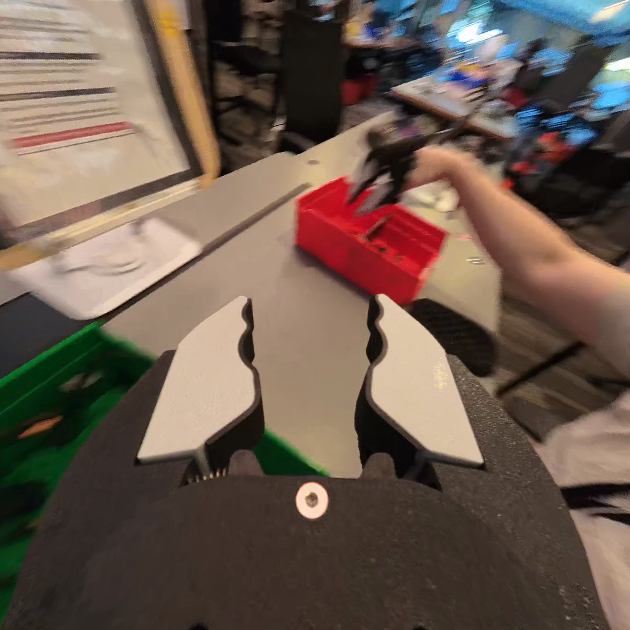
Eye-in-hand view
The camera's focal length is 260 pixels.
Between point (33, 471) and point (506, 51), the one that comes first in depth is point (33, 471).
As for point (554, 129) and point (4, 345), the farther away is point (554, 129).
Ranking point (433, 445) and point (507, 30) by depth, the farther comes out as point (507, 30).
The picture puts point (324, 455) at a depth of 13.5 inches.
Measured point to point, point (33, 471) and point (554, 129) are 180.7 inches apart.
